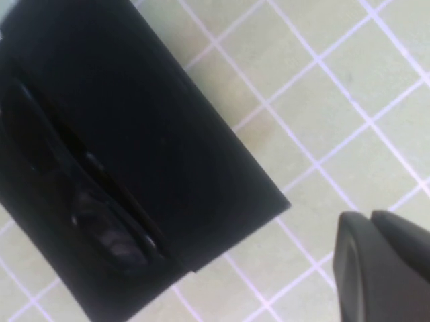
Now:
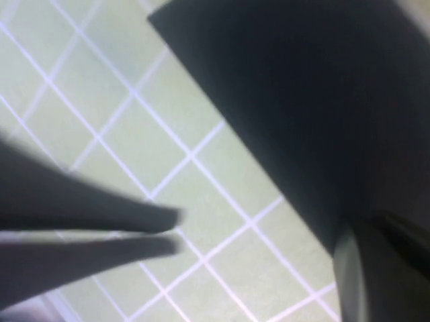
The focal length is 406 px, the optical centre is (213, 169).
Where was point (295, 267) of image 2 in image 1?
[18, 276]
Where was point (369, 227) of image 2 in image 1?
on the gripper
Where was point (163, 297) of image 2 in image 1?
out of view
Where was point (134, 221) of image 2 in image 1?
out of view
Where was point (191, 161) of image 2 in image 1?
out of view
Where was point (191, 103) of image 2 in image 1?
out of view
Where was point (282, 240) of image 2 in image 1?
[9, 255]
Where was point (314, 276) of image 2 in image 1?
[32, 282]
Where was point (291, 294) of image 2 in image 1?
[14, 299]
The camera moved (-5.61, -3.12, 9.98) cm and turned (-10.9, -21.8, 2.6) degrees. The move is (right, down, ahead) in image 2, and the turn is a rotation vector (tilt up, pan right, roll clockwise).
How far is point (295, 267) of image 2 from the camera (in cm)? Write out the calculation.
Same point in image 1: (18, 276)
Lens distortion: small
Corrected for the turn = (18, 276) rotated by (10.9, 21.8, -2.6) degrees = (192, 194)
Disparity in x = 192 − 295 = -103 px
Pixels from centre = 192 − 213 = -21 px
Depth = (focal length × move right − pixels from centre × move ahead) ÷ disparity = (406 × (-5.61) − (-21) × 9.98) ÷ (-103) = (-2277.66 − (-209.58)) ÷ (-103) = -2068.08 ÷ (-103) = 20.1 cm
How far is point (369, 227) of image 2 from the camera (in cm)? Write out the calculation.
Same point in image 1: it moves with the camera, so can't triangulate
Depth ≈ 10.3 cm
